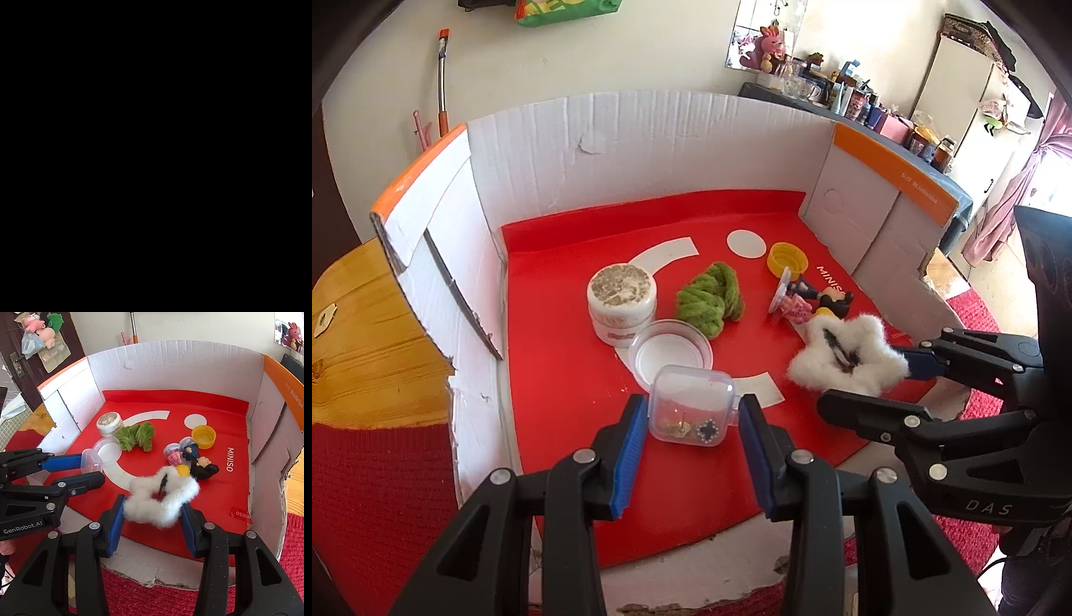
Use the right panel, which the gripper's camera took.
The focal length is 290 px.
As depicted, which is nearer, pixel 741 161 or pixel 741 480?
pixel 741 480

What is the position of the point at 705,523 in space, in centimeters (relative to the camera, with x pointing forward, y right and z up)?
(10.2, 0.5, -8.1)

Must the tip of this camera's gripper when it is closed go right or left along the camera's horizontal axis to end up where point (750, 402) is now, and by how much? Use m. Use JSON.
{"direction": "right", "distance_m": 0.024}

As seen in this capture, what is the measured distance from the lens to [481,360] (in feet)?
0.376

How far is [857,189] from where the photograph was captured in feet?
0.630

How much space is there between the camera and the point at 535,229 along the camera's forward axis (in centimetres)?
17.0

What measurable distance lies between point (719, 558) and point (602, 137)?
0.227m

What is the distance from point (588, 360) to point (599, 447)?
6.9cm

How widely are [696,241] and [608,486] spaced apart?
0.597 feet

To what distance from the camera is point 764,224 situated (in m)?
0.237

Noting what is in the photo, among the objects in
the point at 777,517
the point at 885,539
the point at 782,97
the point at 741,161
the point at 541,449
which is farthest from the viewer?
the point at 782,97

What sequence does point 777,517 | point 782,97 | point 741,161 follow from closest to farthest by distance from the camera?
point 777,517
point 741,161
point 782,97

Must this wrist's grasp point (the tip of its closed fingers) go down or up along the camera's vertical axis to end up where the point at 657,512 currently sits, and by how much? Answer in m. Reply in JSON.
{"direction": "down", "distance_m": 0.042}

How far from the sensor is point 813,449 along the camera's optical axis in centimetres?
12.8

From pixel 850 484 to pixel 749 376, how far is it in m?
0.089

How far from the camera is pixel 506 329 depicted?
14.6cm

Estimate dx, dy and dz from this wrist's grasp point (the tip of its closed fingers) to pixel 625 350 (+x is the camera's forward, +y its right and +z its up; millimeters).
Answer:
(19, -35, 23)

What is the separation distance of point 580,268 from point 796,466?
170 millimetres

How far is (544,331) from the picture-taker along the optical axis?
15.0cm

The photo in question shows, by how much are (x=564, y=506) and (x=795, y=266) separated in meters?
0.197

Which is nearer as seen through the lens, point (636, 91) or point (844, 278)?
point (636, 91)

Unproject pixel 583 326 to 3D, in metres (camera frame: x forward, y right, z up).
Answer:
(0.155, -0.061, 0.001)

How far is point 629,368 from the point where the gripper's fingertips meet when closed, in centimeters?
3.8

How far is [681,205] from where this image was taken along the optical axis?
20.8 centimetres

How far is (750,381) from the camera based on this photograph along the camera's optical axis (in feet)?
0.495

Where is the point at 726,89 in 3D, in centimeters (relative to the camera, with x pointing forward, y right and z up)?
(87.9, 13.8, 97.8)

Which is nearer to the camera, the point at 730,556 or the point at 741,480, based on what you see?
the point at 730,556
